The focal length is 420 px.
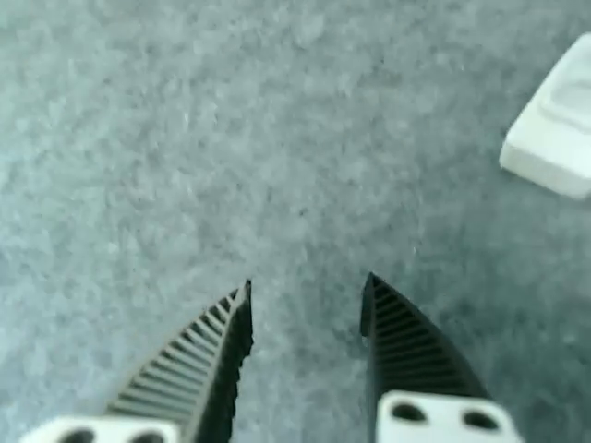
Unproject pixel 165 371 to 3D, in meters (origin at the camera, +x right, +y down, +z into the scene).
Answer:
(-0.026, 0.033, 0.090)

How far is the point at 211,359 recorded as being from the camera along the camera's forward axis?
94 millimetres

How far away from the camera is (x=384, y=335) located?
102 mm

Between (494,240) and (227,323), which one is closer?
(227,323)

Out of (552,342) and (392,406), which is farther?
(552,342)

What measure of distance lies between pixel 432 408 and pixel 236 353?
5.4cm

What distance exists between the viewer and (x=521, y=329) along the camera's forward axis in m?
0.16

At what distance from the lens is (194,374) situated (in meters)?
0.09

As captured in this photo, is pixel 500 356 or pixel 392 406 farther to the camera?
pixel 500 356

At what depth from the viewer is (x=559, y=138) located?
0.15m

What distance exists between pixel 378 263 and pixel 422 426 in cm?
10.9

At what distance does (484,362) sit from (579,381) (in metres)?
0.03

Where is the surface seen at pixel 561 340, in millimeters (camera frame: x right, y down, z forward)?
(105, 47, 161)

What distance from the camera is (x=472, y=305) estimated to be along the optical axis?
169 millimetres

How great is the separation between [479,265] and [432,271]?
18 millimetres

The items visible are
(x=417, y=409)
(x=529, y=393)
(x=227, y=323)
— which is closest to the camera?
(x=417, y=409)

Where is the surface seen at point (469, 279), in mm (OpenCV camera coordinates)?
(74, 25, 170)

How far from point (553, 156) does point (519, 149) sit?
1.1 cm

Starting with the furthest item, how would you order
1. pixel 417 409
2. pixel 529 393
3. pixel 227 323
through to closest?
pixel 529 393
pixel 227 323
pixel 417 409

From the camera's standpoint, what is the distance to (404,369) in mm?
90

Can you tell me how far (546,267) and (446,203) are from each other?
0.146 ft

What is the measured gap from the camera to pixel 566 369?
0.16m

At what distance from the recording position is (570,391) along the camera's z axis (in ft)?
0.52
